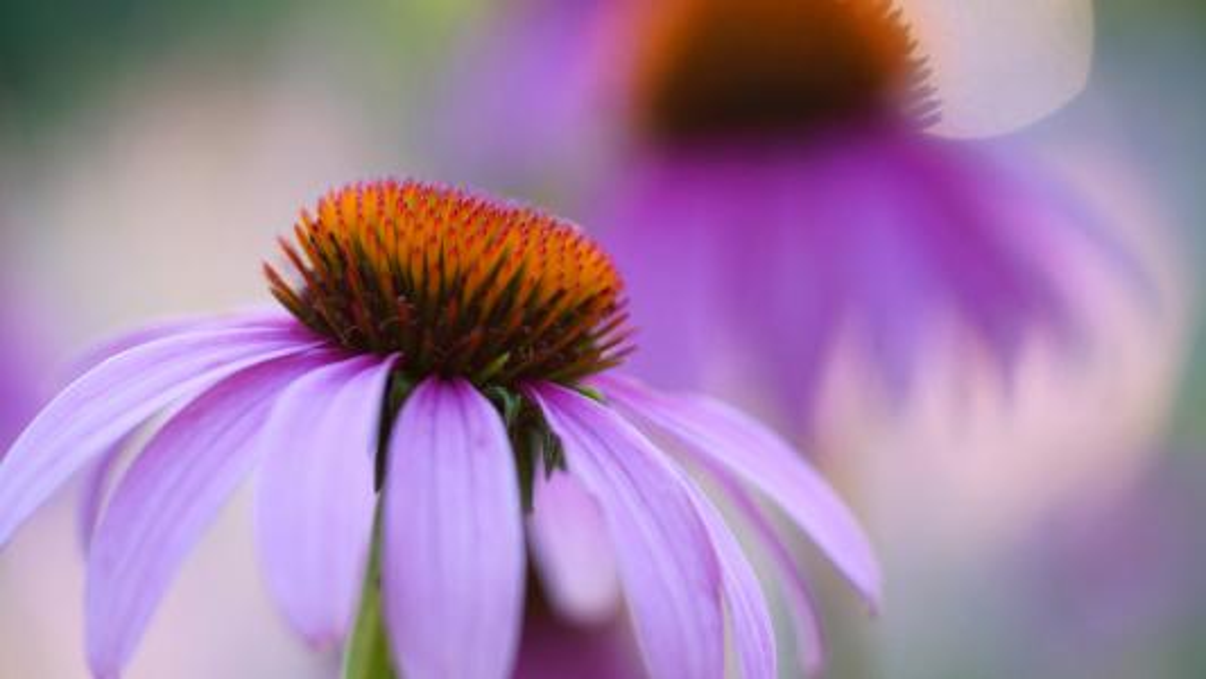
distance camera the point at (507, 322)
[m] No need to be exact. It's 0.24 m away.
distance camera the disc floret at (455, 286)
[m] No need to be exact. It's 0.24 m away.
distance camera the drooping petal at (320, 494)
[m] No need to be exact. It's 0.19 m away.
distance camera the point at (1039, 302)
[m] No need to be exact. It's 0.34 m away.
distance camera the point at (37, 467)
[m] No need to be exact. It's 0.21 m away.
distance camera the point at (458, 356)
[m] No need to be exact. It's 0.23 m away.
